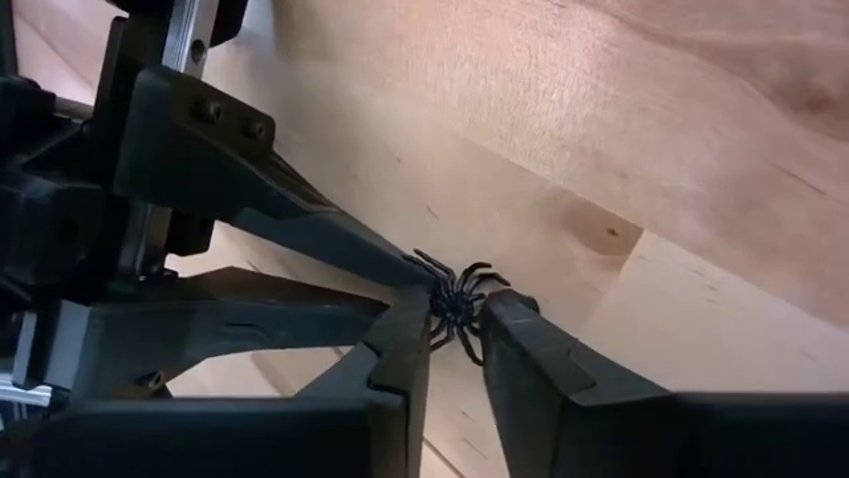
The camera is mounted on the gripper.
Query: Tell me how far into the scene the black spider at pixel 455,296 sits, measured from the camera. [mm] Number only.
Result: 109
Query: how far to strafe and how far to raise or lower to aim at the black spider at pixel 455,296
[mm] Number only. Count right and up as positive.
Result: (-2, 3)
